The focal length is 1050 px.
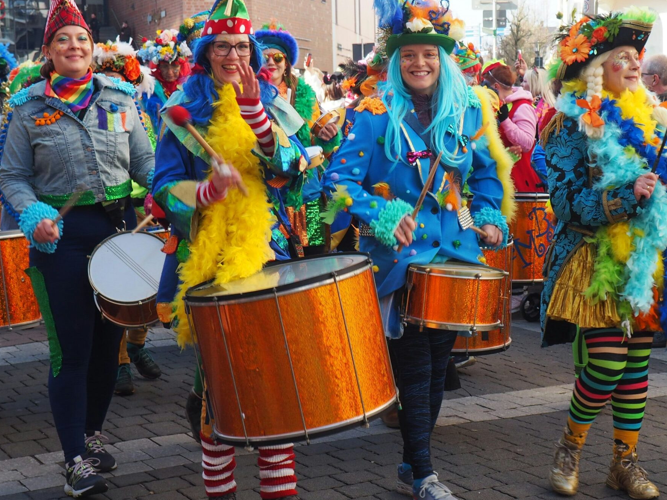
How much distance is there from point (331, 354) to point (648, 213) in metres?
1.67

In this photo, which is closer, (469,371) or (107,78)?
(107,78)

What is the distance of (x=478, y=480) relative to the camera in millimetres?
4779

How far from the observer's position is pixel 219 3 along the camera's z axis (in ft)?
13.4

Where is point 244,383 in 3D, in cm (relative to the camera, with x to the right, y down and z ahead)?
(-30, 46, 357)

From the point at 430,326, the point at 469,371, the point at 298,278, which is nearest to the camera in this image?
the point at 298,278

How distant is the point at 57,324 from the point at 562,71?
2.48 metres

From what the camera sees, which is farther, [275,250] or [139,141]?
[139,141]

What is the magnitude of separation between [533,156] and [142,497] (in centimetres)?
405

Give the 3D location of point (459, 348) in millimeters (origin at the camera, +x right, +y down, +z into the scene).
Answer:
(667, 520, 5583)

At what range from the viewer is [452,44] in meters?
4.43

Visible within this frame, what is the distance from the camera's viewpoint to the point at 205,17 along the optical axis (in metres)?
5.84

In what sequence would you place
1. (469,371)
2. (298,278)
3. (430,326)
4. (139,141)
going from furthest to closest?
(469,371) > (139,141) > (430,326) > (298,278)

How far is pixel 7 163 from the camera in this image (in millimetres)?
4704

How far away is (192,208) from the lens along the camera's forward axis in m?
4.01

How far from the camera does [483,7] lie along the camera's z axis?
44.4 m

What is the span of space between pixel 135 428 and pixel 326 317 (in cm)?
264

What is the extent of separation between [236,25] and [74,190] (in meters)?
1.19

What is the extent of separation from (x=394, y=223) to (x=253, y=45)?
90 centimetres

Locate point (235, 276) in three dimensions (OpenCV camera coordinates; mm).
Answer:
(-357, 97, 3806)

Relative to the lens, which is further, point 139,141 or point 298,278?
point 139,141

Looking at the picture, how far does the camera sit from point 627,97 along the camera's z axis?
4.56m

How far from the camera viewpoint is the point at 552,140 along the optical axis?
467 centimetres
